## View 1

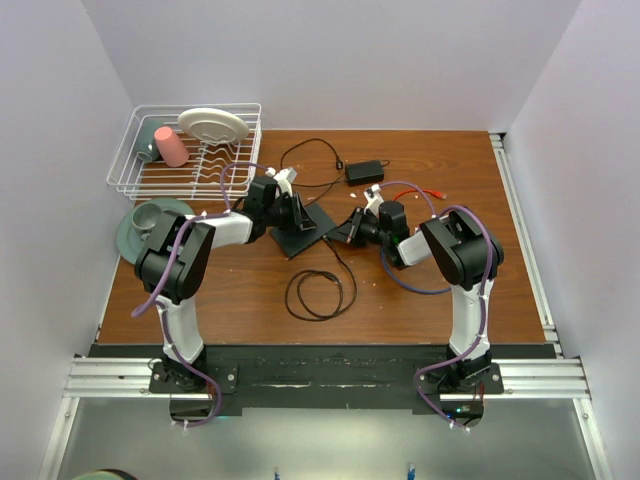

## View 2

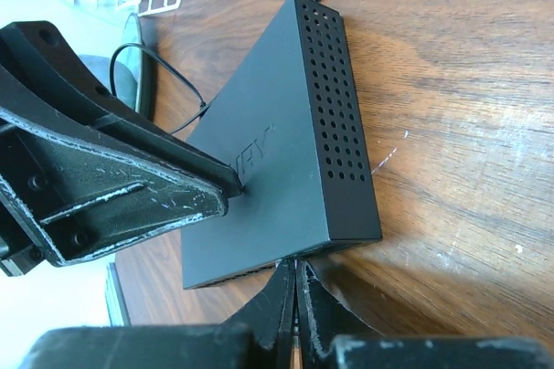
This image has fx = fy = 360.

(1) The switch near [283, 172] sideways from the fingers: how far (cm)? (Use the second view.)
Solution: 0.5 centimetres to the left
